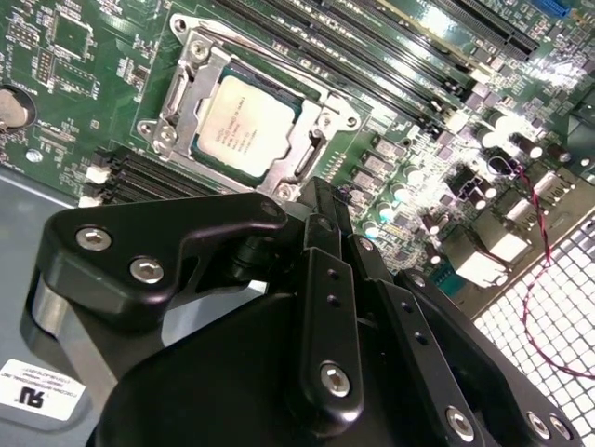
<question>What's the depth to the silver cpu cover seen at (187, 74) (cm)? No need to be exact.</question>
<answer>18 cm</answer>
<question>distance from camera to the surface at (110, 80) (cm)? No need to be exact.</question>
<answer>18 cm</answer>
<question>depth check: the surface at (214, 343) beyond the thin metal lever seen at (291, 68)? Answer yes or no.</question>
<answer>No</answer>
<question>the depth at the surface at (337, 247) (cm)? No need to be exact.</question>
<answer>11 cm</answer>
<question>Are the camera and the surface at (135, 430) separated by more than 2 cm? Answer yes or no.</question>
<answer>Yes</answer>
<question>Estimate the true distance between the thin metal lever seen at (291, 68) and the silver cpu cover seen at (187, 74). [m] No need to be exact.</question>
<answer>0.05 m</answer>
